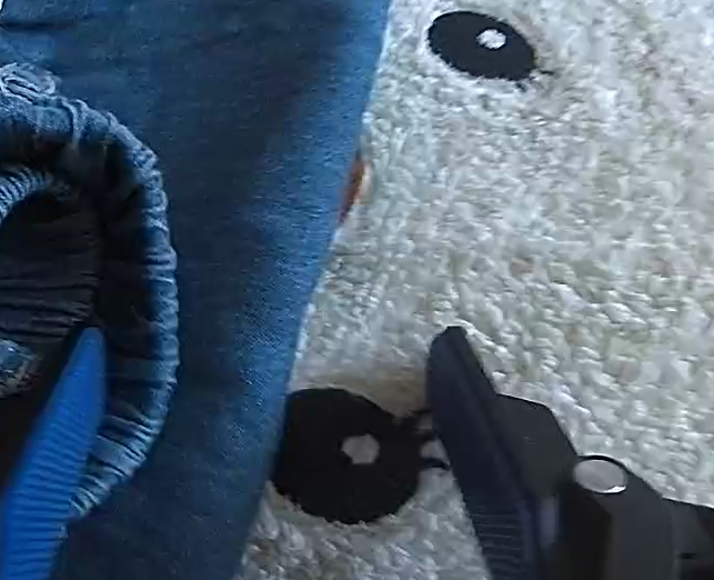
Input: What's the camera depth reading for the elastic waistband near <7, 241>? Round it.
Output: about 11 centimeters
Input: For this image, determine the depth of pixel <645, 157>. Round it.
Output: about 15 centimeters
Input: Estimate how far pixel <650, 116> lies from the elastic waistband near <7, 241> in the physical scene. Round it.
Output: about 15 centimeters
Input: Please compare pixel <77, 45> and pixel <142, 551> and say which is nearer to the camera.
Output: pixel <142, 551>
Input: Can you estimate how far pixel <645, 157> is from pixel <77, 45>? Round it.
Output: about 14 centimeters
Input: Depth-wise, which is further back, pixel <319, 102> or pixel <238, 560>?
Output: pixel <319, 102>
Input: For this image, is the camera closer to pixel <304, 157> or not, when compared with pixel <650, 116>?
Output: yes
